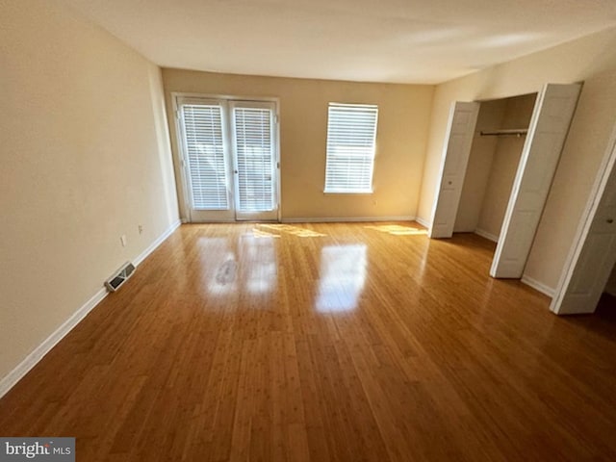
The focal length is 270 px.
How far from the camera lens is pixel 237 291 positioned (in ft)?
9.78

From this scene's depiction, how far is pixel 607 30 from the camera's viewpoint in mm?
2486

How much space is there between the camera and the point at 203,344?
219cm

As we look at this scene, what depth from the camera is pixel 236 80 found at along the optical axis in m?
4.69

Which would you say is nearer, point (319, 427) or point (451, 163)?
point (319, 427)

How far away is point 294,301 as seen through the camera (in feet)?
9.22

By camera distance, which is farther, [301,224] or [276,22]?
[301,224]

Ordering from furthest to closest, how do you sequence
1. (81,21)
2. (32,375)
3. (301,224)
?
(301,224), (81,21), (32,375)

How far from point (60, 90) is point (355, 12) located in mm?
2538

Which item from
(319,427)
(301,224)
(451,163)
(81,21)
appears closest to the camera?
(319,427)

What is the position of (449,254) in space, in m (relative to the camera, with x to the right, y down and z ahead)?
(2.14, 0.36, 4.14)

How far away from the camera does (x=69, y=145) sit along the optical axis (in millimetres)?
2330

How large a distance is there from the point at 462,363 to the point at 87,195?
3546mm

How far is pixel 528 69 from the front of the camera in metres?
3.29

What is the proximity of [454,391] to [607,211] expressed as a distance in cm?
212

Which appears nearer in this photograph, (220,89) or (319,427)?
(319,427)

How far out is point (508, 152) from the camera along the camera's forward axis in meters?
4.46

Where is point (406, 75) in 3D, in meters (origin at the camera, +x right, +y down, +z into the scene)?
(1.62, -2.56, 4.48)

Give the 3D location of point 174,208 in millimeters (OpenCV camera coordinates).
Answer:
(-2440, -414, 4984)

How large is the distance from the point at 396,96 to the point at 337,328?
15.0 ft

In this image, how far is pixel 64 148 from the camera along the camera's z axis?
7.43ft

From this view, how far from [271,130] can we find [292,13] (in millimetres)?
2681

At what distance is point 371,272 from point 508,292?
5.06ft
